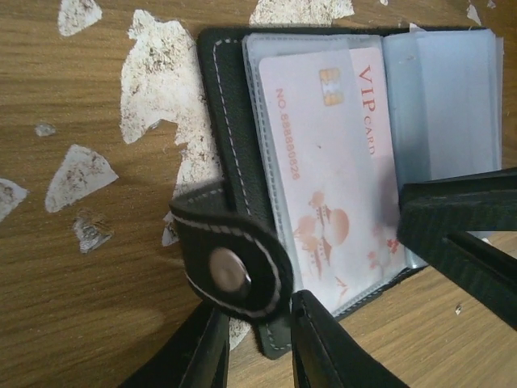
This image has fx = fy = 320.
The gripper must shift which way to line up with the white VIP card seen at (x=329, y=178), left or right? right
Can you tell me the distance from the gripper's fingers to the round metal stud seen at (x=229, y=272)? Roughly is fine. 4cm
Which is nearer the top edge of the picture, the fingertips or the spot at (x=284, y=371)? the fingertips
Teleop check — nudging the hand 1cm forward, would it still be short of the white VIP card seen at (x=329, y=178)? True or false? true
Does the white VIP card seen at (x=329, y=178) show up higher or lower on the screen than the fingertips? higher
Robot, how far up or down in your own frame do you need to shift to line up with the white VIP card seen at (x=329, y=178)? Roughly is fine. 3cm up
